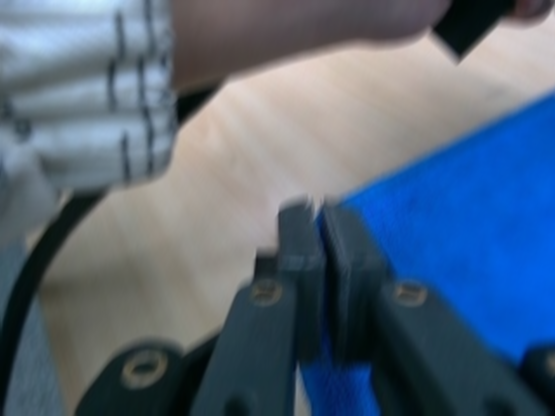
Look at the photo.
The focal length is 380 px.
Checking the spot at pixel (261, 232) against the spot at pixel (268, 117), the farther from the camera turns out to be the spot at pixel (268, 117).
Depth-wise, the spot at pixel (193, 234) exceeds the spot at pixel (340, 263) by 0.134 m.
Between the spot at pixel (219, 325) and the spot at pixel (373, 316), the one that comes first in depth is the spot at pixel (373, 316).
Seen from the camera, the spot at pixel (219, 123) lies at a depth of 0.275 m.
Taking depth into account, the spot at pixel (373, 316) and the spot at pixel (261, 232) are 0.137 m apart.
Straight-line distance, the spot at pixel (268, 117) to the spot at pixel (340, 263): 0.211 m.
